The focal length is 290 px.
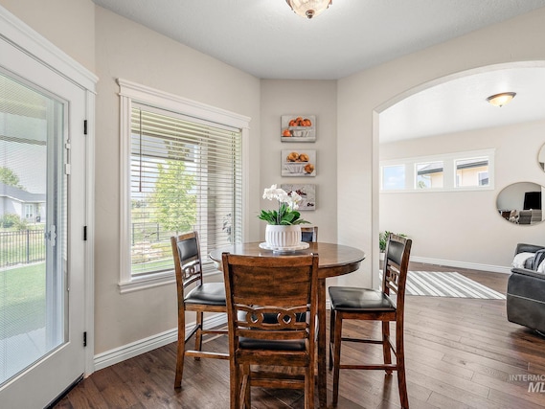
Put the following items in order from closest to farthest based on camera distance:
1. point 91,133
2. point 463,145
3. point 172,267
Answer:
point 91,133, point 172,267, point 463,145

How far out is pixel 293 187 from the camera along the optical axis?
3348mm

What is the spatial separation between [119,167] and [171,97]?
785mm

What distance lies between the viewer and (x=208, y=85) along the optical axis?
9.34 ft

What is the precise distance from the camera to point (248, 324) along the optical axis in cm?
138

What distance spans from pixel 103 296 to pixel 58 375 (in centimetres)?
53

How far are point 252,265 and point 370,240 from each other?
7.29 ft

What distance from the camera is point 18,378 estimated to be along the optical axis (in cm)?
148

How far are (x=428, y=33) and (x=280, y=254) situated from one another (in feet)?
7.57

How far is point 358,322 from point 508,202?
4212 millimetres

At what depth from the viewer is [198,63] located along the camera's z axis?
2770 millimetres

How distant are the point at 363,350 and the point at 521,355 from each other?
4.10 ft

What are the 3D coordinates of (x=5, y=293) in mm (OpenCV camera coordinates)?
(-1364, 455, 1460)

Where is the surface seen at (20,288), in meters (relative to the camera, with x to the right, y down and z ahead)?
(-1.37, 0.46, 1.55)

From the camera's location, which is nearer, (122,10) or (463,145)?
(122,10)

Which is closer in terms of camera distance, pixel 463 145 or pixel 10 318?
pixel 10 318

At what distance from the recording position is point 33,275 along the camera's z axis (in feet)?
5.38

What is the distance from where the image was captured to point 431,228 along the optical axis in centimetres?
603

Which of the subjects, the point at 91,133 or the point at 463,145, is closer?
the point at 91,133

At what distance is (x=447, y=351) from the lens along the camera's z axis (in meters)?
2.39

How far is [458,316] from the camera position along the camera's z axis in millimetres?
3178

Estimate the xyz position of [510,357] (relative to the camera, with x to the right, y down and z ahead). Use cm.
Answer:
(190, 122, 228)

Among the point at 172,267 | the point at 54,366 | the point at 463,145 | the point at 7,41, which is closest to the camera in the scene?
the point at 7,41
